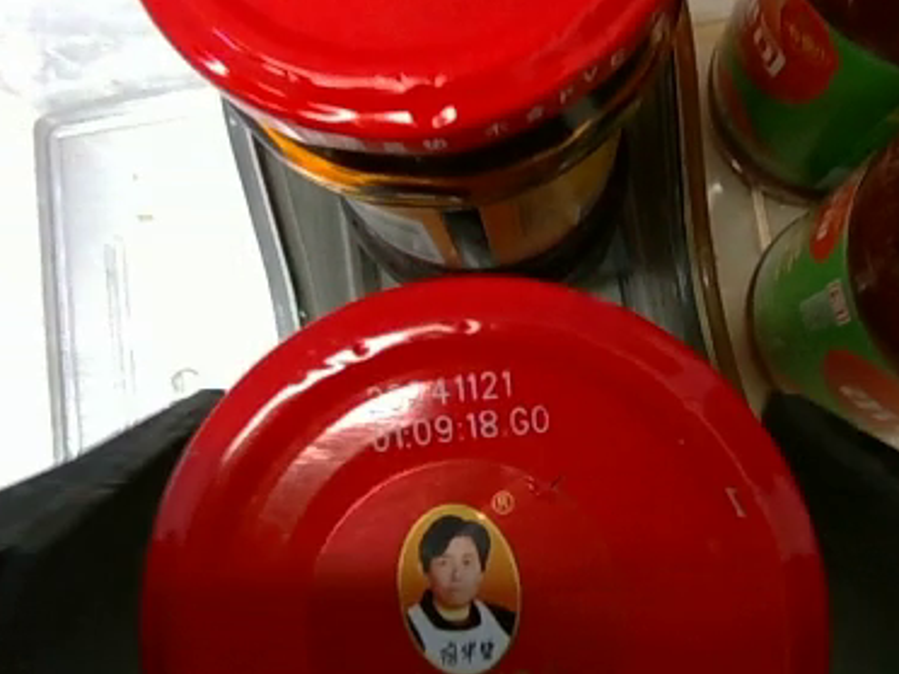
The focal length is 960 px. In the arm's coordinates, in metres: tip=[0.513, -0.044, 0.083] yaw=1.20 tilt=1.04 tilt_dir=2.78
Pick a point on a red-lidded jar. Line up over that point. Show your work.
Red-lidded jar: at (486, 571)
Where the gripper would land: (492, 412)
Gap right in the image ~ 0.003 m
Gap up in the image ~ -0.017 m
Image right, in the arm's axes = (cos(yaw), sin(yaw)) = (cos(1.20), sin(1.20)) = (0.362, 0.932)
Image up, in the arm's axes = (-sin(yaw), cos(yaw)) = (-0.932, 0.362)
Move = gap right * image right + gap up * image up = 0.003 * (0.362, 0.932) + (-0.017) * (-0.932, 0.362) = (0.017, -0.003) m
Goal = tip + move = (0.513, -0.044) + (0.017, -0.003) = (0.530, -0.047) m
Distance to move = sqrt(0.017**2 + (-0.003)**2) = 0.017 m
Already lined up (within 0.02 m)? 0.017 < 0.02, so yes
